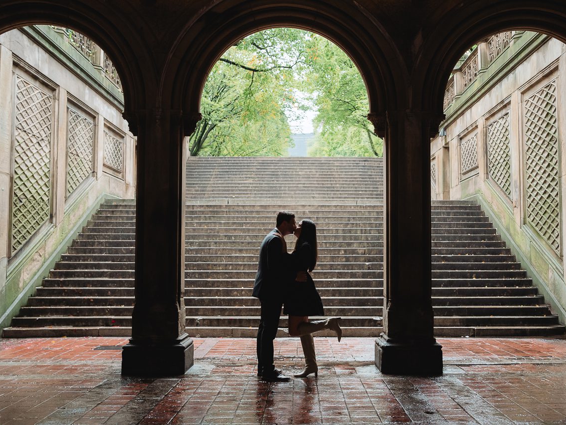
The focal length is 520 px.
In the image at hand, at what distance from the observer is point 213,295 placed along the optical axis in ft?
30.5

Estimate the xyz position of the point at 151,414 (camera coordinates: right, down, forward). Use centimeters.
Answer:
(-107, 165, 422)

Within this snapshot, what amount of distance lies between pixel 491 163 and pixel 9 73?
34.7 feet

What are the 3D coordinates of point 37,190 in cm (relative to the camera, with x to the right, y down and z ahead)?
(-472, -42, 996)

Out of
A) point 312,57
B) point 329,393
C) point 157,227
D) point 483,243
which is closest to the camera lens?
point 329,393

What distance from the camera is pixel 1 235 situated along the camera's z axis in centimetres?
849

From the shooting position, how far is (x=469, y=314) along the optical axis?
8873mm

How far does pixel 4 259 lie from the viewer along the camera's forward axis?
28.0 feet

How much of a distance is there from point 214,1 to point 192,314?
5.06 m

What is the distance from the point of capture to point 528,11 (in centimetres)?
612

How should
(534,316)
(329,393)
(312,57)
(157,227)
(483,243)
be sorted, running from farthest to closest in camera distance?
(312,57) > (483,243) > (534,316) > (157,227) > (329,393)

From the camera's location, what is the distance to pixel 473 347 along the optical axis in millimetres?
7374

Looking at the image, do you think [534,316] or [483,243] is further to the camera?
[483,243]

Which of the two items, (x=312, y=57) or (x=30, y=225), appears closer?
(x=30, y=225)

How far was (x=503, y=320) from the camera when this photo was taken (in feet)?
28.3

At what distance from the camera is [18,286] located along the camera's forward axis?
898 centimetres

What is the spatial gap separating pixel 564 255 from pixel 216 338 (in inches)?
239

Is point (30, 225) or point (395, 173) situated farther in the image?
point (30, 225)

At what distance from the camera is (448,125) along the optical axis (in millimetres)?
16169

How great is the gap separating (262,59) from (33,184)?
375 inches

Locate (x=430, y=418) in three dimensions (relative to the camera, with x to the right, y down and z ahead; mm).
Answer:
(1173, 1634, 4105)

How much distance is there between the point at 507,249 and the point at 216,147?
63.1 feet

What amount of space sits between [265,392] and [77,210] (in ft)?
27.4
